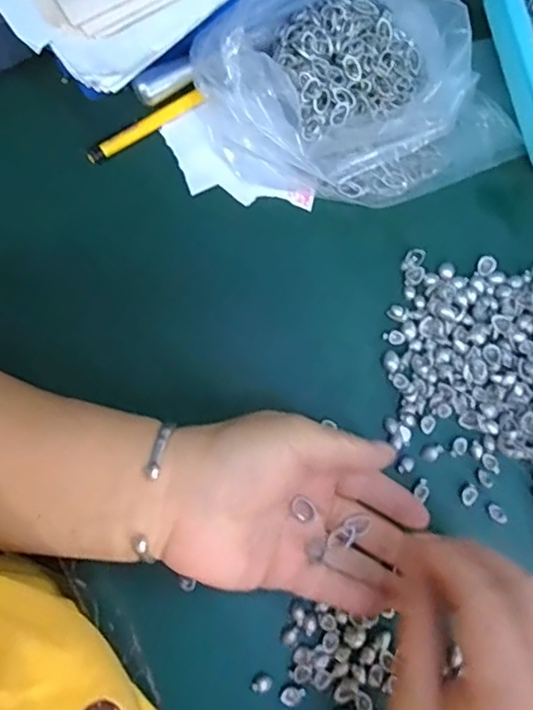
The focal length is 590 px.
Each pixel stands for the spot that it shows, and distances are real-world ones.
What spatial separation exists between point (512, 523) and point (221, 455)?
0.607 feet

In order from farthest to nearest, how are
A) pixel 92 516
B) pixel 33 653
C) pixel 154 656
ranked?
1. pixel 154 656
2. pixel 92 516
3. pixel 33 653

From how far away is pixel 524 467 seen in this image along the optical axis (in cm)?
36.0

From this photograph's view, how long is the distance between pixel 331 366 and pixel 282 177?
0.396ft

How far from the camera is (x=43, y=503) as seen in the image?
26.8 centimetres

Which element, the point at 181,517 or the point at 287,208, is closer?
the point at 181,517

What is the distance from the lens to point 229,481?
0.892ft

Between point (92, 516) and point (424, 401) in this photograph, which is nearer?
point (92, 516)

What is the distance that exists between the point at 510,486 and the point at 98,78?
31.4 centimetres

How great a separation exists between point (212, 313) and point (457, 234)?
16.2 cm

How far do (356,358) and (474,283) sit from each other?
8.7 centimetres

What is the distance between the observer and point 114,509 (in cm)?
26.9

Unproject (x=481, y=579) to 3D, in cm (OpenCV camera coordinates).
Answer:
(8.8, 8.7, 26.7)

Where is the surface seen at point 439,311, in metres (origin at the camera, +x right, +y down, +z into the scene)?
(0.104, -0.029, 0.358)

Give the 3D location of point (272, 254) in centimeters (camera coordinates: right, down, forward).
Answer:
(0.4, -6.5, 36.2)

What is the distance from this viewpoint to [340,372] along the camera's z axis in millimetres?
358

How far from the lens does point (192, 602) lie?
13.50 inches

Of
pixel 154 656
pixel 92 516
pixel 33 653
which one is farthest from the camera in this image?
pixel 154 656

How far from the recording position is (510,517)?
35.9cm

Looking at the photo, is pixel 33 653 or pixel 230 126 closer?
pixel 33 653

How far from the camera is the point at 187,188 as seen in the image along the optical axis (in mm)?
357

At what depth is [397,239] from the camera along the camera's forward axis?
0.36 metres

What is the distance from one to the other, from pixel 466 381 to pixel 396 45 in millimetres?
210
